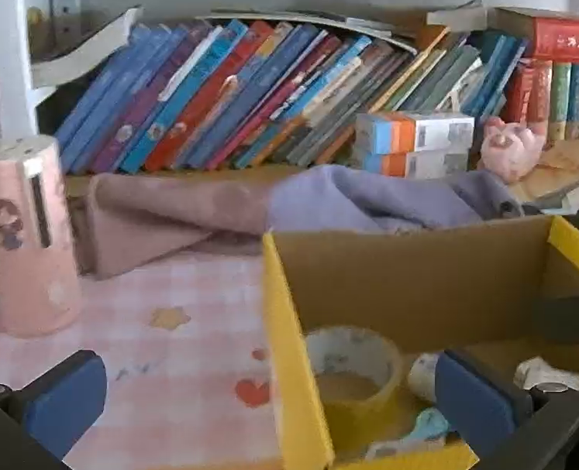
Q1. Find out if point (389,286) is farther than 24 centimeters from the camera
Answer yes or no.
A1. Yes.

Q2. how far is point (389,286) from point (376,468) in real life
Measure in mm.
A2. ~224 millimeters.

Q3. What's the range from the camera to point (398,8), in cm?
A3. ~84.3 centimeters.

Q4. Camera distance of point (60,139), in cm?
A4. ~69.5 centimeters.

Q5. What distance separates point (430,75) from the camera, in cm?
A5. ~72.0 centimeters.

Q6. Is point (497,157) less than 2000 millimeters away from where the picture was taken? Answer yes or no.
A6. Yes.

